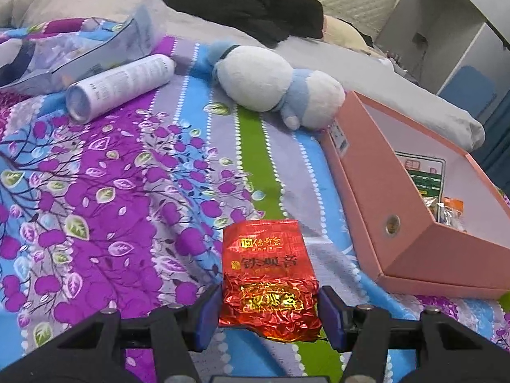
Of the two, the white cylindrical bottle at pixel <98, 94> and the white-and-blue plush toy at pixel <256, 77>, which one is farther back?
The white-and-blue plush toy.

